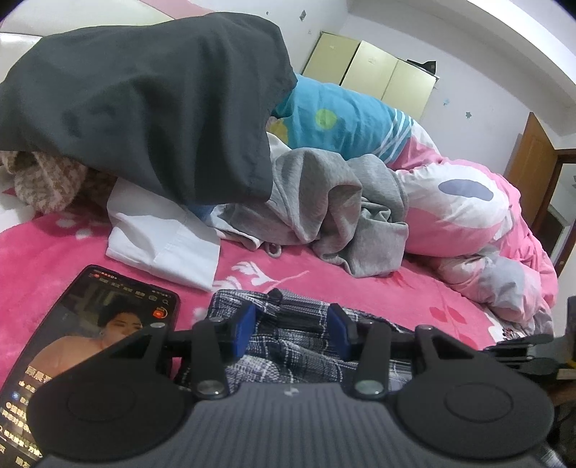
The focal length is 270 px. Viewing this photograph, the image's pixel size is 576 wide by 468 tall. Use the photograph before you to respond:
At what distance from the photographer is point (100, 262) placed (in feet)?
0.518

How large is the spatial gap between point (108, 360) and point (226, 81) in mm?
234

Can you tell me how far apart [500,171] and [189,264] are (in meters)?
2.844

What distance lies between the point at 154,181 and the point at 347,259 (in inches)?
11.49

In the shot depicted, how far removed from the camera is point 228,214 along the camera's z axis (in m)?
0.318

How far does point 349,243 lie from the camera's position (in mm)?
406

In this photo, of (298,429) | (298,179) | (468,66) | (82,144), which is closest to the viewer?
(298,429)

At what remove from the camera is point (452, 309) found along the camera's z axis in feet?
1.410

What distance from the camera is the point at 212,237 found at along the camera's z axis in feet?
0.845

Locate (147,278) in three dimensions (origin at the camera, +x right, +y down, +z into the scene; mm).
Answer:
(-101, 22, 172)

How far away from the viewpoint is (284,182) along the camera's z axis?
301mm

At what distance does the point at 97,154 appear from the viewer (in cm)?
14.6

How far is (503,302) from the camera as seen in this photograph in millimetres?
456

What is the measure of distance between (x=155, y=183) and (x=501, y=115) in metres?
2.957

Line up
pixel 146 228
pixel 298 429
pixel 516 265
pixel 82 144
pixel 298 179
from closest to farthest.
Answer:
pixel 298 429
pixel 82 144
pixel 146 228
pixel 298 179
pixel 516 265

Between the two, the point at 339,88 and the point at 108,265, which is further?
the point at 339,88

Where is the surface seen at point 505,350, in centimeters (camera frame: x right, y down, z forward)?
(25.6, 12.3, 22.5)

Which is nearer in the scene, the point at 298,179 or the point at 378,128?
the point at 298,179

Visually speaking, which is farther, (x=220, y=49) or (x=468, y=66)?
(x=468, y=66)

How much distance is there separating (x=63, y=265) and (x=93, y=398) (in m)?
0.140

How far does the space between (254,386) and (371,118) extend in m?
0.633

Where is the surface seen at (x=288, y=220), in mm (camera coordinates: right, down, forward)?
(-2, -30, 305)

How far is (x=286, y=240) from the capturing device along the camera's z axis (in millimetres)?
335
